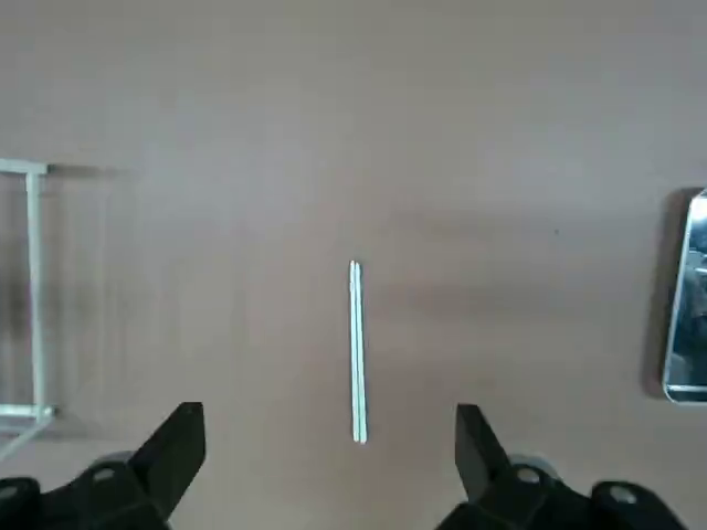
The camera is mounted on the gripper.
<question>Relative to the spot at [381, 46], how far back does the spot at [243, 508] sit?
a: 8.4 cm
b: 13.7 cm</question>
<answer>a</answer>
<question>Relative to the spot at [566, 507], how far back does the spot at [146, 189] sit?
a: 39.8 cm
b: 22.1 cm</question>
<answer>a</answer>
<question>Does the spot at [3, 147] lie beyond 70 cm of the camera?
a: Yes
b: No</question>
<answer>b</answer>
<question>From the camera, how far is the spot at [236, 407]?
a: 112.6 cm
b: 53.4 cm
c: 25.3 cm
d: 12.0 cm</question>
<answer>b</answer>
